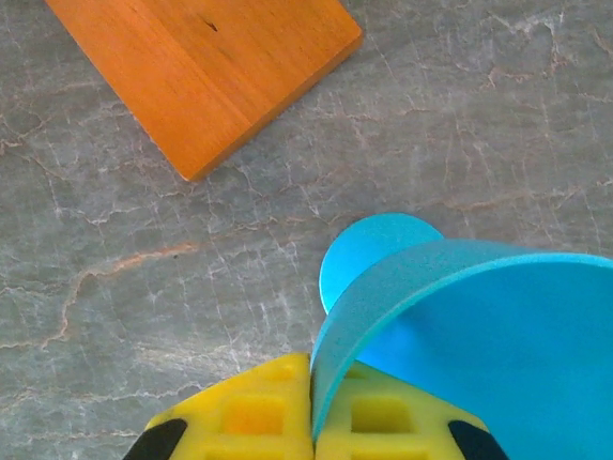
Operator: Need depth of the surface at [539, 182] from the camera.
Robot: 22.0 cm
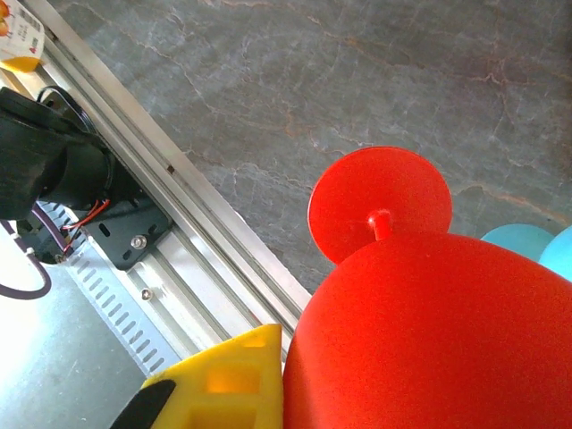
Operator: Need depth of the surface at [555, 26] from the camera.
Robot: 29.0 cm
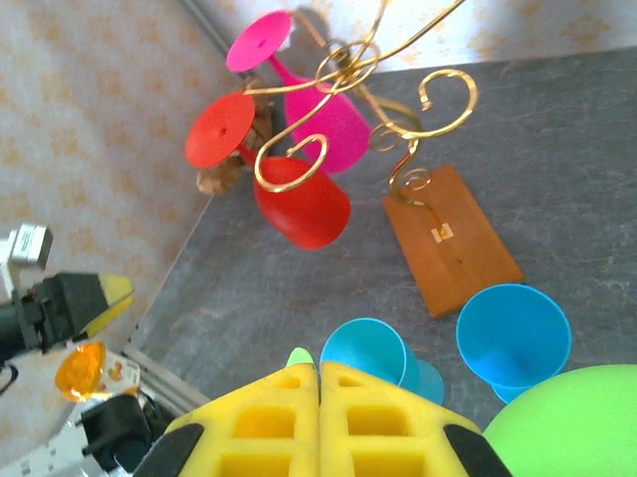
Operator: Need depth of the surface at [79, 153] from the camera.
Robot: 72.4 cm
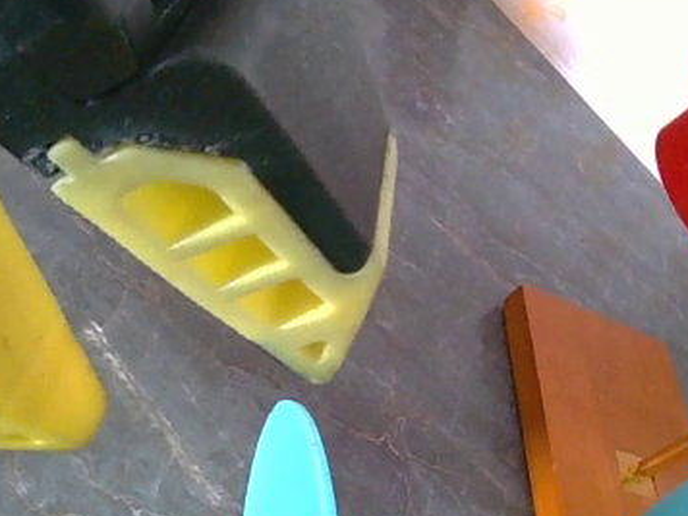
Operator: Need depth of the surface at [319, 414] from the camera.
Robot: 33.4 cm
